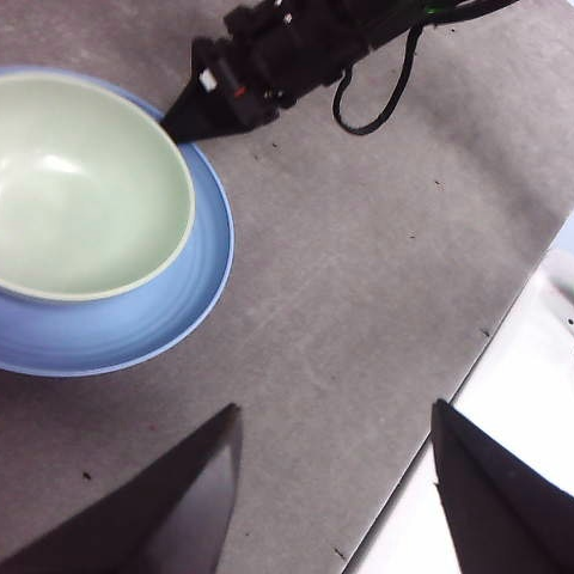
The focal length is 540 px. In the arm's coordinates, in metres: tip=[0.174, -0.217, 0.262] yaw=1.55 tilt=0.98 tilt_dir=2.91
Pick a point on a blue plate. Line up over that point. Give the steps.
Blue plate: at (7, 331)
Where the gripper would land: (214, 561)
Offset right in the picture ≈ -0.128 m
Offset up in the picture ≈ 0.098 m
Picture right, in the arm's axes = (cos(yaw), sin(yaw)) = (cos(1.55), sin(1.55)) = (0.021, 1.000)
Picture up, in the arm's axes = (-sin(yaw), cos(yaw)) = (-1.000, 0.021)
Move = offset right × picture right + offset up × picture up = -0.128 × (0.021, 1.000) + 0.098 × (-1.000, 0.021) = (-0.101, -0.126) m
New position = tip + move = (0.174, -0.217) + (-0.101, -0.126) = (0.073, -0.343) m
Distance to move = √((-0.101)² + (-0.126)²) = 0.161 m
Lined up to begin with (within 0.02 m)? 0.161 ≥ 0.02, so no
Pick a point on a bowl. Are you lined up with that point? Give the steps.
Bowl: at (71, 206)
Where the gripper would land: (214, 561)
Offset right in the picture ≈ -0.118 m
Offset up in the picture ≈ 0.186 m
Picture right, in the arm's axes = (cos(yaw), sin(yaw)) = (cos(1.55), sin(1.55)) = (0.021, 1.000)
Picture up, in the arm's axes = (-sin(yaw), cos(yaw)) = (-1.000, 0.021)
Move = offset right × picture right + offset up × picture up = -0.118 × (0.021, 1.000) + 0.186 × (-1.000, 0.021) = (-0.188, -0.114) m
New position = tip + move = (0.174, -0.217) + (-0.188, -0.114) = (-0.014, -0.331) m
Distance to move = √((-0.188)² + (-0.114)²) = 0.220 m
Lined up (within 0.02 m)? 0.220 ≥ 0.02, so no
